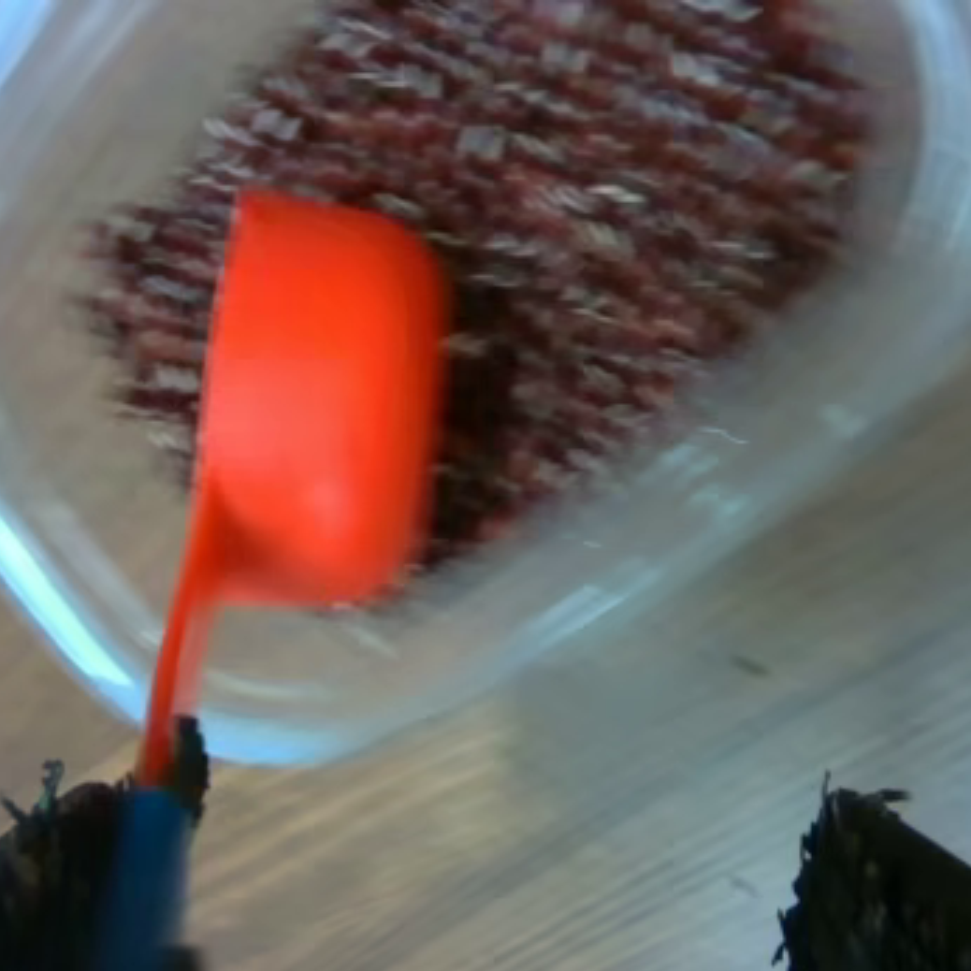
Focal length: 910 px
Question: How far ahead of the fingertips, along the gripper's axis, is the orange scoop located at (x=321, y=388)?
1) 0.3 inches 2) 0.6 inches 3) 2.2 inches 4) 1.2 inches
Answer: 3

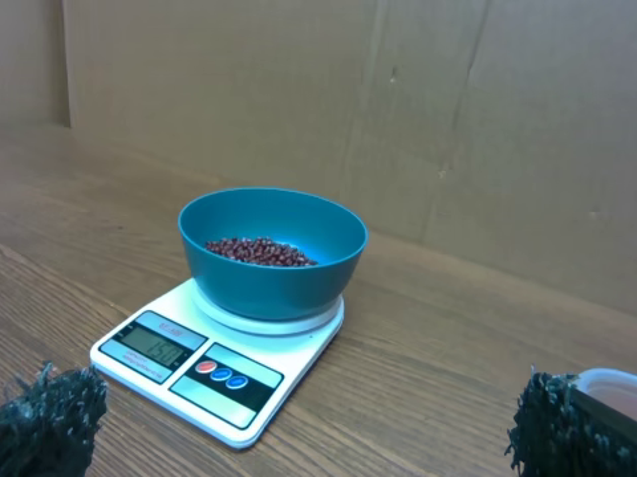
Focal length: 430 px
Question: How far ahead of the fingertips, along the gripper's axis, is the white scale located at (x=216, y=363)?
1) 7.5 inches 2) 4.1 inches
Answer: 1

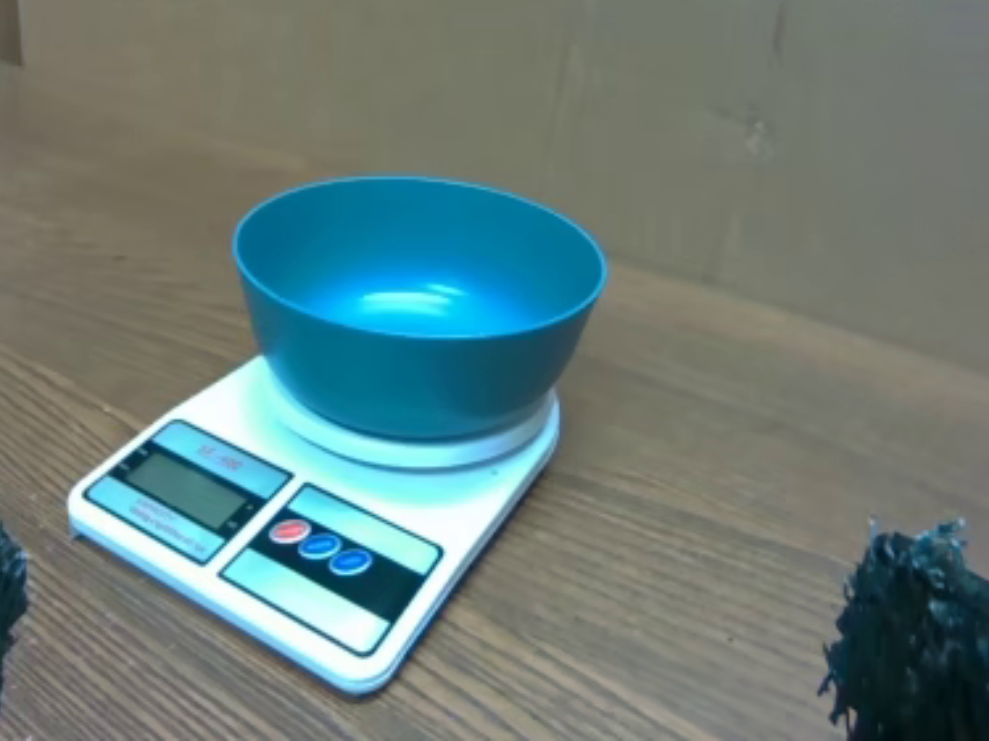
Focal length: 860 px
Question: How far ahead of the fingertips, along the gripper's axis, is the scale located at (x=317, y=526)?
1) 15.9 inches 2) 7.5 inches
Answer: 2

